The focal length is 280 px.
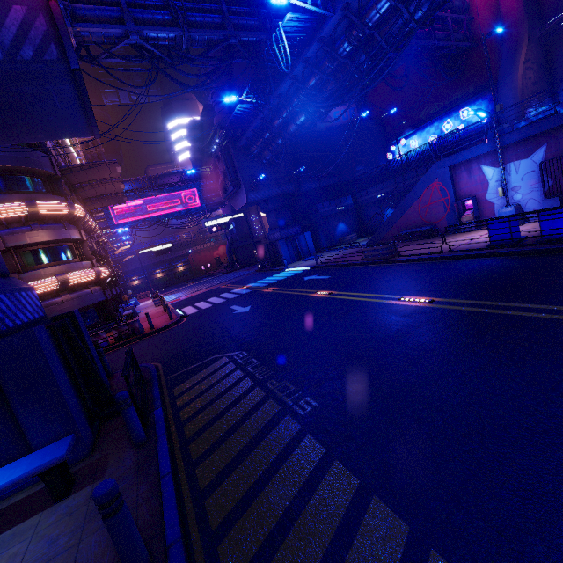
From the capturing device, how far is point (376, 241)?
24.6 meters

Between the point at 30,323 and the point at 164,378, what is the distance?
3.78m

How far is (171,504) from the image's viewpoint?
3.79 m

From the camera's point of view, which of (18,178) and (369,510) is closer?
(369,510)

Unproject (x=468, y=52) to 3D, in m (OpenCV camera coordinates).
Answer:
(17.08, -20.94, 25.72)

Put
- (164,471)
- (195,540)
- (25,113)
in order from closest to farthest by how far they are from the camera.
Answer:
(195,540)
(164,471)
(25,113)

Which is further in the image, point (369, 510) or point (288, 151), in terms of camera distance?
point (288, 151)

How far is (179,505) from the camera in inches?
157

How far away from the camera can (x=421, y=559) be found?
259cm

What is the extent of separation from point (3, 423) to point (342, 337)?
740cm

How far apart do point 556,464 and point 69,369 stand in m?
8.67

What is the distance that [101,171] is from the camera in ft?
79.0

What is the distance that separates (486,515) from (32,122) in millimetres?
11074

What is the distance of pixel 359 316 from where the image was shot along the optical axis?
9.18 meters

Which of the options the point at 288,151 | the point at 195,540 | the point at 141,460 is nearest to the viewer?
the point at 195,540

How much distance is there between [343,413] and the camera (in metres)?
4.85

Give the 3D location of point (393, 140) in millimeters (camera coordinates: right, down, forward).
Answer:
(13883, -17476, 34844)

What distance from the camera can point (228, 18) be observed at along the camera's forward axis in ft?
49.1

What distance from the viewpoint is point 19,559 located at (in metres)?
3.65

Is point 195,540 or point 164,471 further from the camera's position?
point 164,471

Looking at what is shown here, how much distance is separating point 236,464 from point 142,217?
4399 cm

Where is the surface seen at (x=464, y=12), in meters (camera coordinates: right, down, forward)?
(16.12, -23.61, 24.73)

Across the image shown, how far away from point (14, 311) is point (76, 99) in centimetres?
507
